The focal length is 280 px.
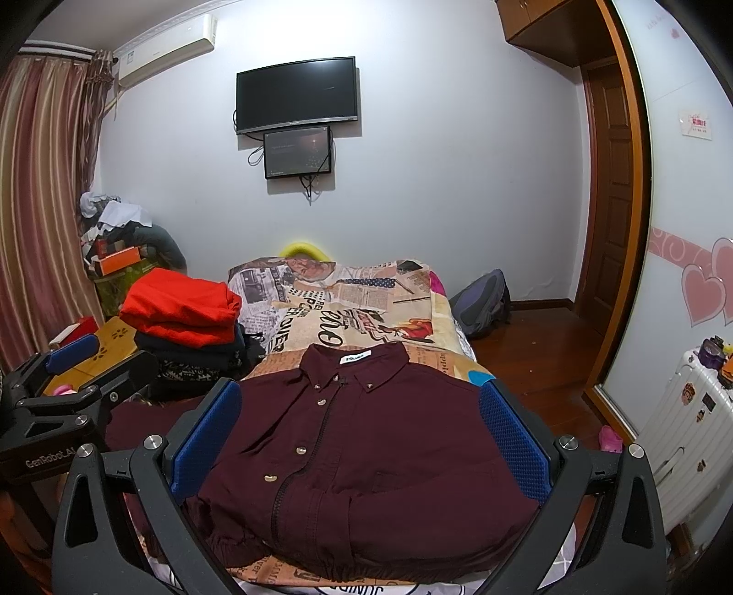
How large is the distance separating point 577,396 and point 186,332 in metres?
1.538

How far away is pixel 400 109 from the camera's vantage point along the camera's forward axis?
135.6 centimetres

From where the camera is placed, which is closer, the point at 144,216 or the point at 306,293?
the point at 306,293

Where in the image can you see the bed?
[366, 315]

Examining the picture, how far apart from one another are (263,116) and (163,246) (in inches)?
39.83

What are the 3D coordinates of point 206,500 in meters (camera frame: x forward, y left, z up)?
(0.200, 0.151, -0.198)

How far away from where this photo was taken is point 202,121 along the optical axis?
131.7 cm

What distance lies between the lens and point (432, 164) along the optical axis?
1500 mm

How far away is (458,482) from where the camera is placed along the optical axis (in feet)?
0.750

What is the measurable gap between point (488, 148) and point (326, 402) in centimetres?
176.1

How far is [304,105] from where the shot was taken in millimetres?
1275

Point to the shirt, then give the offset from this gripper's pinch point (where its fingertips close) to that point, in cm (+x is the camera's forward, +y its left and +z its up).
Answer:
(366, 457), offset (16.1, -1.0, -14.3)

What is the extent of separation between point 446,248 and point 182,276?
5.056 ft

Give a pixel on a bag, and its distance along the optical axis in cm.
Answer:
(485, 301), 153.3 cm

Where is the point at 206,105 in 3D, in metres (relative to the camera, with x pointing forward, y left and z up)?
(1.272, 0.957, 1.250)

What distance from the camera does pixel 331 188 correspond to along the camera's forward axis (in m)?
1.558

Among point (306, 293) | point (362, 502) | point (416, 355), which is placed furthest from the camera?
point (306, 293)

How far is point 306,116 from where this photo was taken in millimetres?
1304

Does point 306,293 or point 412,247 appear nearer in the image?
point 306,293

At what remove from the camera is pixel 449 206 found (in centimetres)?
160.9
